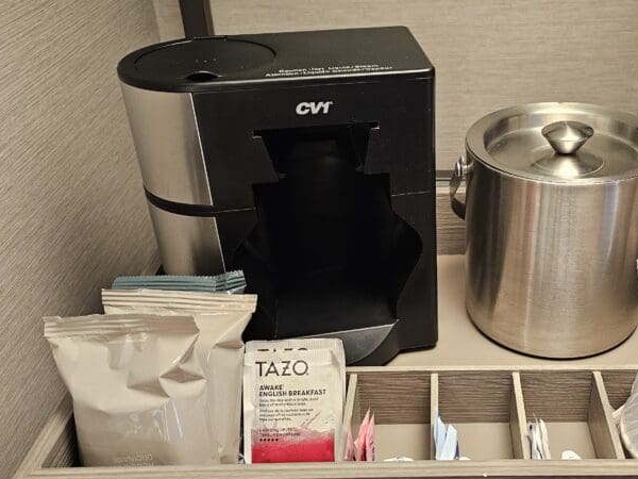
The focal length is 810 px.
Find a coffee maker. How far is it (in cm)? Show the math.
Pixel: (298, 178)
Opposite edges: (177, 40), (435, 341)
Span in the image = √((435 − 177)² + (341 − 40)²) = 396 px
True span ≈ 31.0 cm
Depth = focal length × true span ÷ span in the image = 810 × 31.0 ÷ 396 = 63.4 cm
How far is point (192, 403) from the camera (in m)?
0.558
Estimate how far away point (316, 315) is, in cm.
69.9
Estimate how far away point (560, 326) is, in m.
0.700
